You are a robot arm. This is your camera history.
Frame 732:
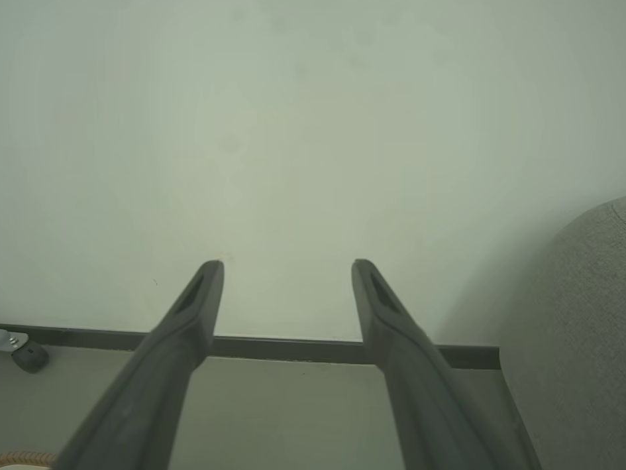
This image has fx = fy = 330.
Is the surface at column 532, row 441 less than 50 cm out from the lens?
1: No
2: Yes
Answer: 2
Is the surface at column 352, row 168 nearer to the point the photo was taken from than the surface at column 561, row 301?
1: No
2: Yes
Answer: 1
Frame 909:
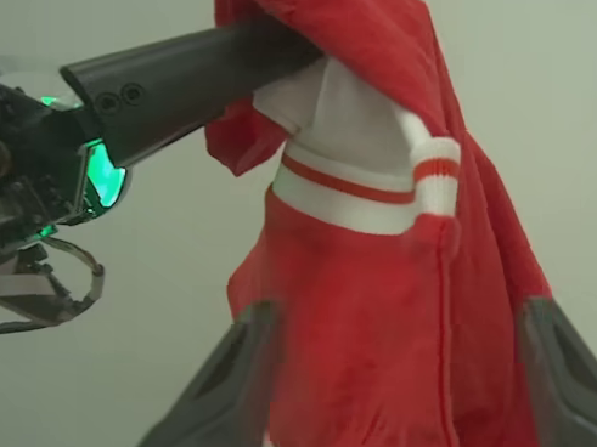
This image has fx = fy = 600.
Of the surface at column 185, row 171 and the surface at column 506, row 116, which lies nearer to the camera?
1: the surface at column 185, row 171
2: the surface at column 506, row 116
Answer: 2
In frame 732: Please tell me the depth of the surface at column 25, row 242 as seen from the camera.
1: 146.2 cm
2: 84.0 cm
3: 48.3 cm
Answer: 3
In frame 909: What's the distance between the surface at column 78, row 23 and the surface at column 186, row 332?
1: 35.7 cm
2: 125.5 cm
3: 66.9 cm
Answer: 1
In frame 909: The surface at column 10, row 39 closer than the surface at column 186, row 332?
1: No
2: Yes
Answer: 2
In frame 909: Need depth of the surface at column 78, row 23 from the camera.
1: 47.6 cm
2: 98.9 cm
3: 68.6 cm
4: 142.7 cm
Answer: 3
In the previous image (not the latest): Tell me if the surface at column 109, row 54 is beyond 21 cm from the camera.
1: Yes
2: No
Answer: 1
